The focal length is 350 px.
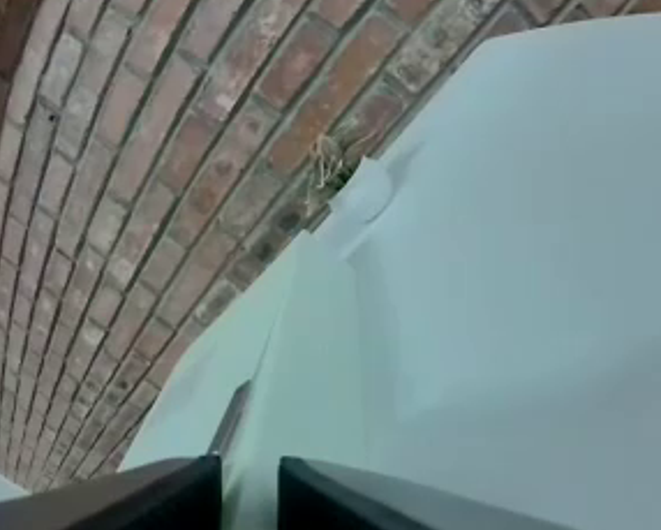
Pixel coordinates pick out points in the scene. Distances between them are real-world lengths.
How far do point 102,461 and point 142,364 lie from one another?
0.59 m

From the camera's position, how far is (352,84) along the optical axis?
0.41 meters

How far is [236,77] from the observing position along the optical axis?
40.8 cm

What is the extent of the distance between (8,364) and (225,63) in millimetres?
970

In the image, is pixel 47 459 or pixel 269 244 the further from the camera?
pixel 47 459

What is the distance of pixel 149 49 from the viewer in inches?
15.11

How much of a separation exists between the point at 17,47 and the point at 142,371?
0.66 meters

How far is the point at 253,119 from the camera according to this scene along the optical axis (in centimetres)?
43.3

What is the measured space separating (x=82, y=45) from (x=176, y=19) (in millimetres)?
151

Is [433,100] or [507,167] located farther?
[433,100]

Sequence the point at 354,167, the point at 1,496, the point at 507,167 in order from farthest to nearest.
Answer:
the point at 1,496 → the point at 354,167 → the point at 507,167

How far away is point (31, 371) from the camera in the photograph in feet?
2.27

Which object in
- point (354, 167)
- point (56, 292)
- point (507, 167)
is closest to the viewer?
point (507, 167)

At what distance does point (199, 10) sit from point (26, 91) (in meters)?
0.31

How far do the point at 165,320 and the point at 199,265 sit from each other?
0.15m

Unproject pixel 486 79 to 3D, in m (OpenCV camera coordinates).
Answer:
(0.148, -0.169, 0.304)

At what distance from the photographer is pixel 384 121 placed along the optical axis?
1.425ft

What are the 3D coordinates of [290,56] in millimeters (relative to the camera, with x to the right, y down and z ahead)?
(-41, -257, 398)

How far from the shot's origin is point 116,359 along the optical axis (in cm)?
64.5

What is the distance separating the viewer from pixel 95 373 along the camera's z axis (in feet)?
2.20

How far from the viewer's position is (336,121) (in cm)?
43.5

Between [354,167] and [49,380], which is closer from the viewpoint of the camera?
[354,167]

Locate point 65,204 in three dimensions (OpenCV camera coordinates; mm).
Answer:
(-441, -111, 482)
